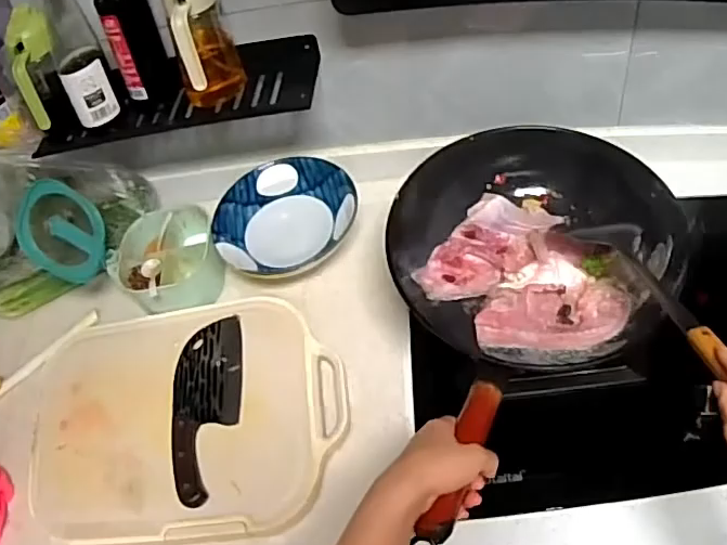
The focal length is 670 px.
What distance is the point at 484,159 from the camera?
0.72m

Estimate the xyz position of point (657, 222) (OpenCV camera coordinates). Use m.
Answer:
(0.318, -0.056, 0.677)

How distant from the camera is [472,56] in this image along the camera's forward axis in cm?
86.5

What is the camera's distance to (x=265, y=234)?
90.3 centimetres

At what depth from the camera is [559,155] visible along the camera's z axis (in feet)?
2.25

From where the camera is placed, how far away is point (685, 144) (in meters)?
0.88

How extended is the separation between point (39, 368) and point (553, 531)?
0.72m

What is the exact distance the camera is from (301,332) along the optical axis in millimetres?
842

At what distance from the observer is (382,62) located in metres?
0.88

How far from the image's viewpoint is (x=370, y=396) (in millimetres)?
787

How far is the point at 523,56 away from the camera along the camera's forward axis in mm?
860

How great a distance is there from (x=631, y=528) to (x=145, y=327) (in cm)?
66.5

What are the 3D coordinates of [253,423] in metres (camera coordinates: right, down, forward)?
(-0.134, 0.176, 0.775)

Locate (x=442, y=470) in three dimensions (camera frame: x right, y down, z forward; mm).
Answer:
(56, 148, 484)
